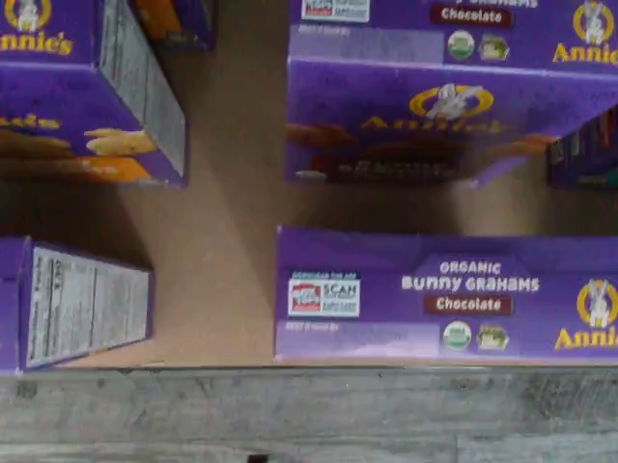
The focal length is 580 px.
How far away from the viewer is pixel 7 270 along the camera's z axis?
0.20 metres

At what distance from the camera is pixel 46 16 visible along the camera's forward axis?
0.20m

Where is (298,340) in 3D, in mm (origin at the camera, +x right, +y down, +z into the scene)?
(-6, 34, 200)

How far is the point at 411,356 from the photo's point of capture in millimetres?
202

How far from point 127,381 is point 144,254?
11.9 cm

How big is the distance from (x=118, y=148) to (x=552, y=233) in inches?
11.66

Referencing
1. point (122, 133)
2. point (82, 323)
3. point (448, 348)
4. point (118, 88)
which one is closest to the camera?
point (448, 348)

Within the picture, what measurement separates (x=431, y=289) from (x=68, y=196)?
29.2 centimetres

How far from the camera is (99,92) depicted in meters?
0.23

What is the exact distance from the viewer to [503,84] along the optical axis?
0.23 m

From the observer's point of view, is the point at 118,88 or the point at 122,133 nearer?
the point at 118,88

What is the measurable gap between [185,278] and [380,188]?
0.15 metres

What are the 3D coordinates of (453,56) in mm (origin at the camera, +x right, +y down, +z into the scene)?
(50, -68, 214)

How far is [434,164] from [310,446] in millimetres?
249

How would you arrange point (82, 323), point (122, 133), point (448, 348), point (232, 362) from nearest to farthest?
point (448, 348)
point (82, 323)
point (122, 133)
point (232, 362)

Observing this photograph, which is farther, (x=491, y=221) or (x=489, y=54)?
(x=491, y=221)

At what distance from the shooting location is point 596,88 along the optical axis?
0.23 m

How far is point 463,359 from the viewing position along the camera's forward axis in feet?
0.67

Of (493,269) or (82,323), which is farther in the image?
(82,323)

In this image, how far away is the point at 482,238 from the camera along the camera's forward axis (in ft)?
0.68

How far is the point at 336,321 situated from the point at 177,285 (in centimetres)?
22.3

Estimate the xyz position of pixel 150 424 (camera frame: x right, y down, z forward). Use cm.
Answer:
(-12.9, 14.1, 45.3)

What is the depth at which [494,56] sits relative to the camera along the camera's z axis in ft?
0.71
